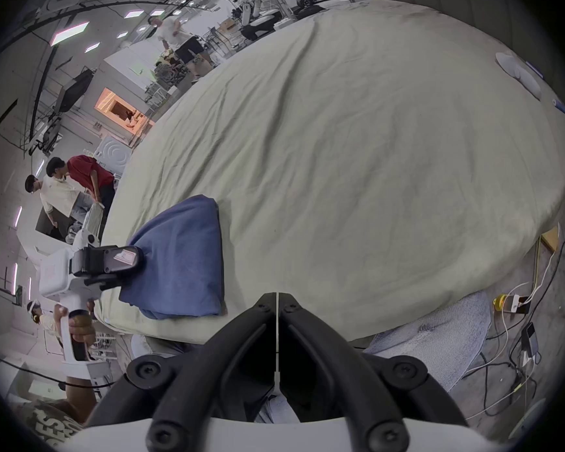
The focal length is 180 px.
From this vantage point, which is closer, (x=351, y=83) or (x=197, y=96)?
(x=351, y=83)

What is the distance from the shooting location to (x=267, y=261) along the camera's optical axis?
0.625ft

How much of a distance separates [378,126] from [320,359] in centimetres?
22.7

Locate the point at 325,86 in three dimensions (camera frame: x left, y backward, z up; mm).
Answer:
(-73, -240, 227)

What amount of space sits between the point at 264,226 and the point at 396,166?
154 mm

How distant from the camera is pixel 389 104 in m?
0.178

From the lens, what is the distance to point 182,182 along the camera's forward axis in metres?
0.336

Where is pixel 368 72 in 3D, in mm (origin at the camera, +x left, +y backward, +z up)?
(-143, -210, 246)

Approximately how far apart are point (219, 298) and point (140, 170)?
73.3 centimetres

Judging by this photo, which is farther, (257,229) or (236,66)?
(236,66)

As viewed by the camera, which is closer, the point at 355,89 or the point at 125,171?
the point at 355,89

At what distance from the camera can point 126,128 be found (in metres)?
4.802

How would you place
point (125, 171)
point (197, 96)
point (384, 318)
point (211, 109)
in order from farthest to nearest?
point (125, 171)
point (197, 96)
point (211, 109)
point (384, 318)

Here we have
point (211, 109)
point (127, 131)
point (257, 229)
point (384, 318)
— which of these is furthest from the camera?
point (127, 131)

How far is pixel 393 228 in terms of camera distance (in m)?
0.143

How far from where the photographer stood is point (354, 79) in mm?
218

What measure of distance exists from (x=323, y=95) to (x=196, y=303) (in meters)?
0.343

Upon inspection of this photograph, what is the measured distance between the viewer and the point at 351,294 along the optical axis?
0.470 feet

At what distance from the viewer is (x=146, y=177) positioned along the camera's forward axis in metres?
0.499

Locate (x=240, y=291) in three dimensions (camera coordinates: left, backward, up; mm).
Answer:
(46, -194, -74)

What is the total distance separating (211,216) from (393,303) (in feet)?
0.751

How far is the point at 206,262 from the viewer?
212mm

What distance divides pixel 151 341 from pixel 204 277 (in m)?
0.345
